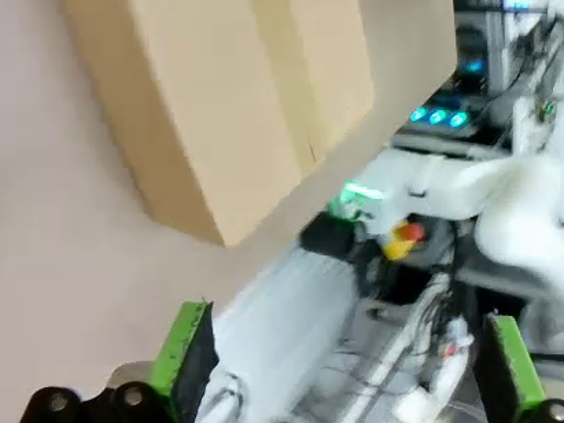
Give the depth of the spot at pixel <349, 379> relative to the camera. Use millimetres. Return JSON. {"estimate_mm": 1036}
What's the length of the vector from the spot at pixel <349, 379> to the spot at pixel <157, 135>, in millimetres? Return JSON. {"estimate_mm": 829}
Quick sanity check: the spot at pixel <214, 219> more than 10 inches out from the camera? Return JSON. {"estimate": true}
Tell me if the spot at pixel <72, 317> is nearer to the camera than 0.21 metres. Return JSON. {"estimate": false}
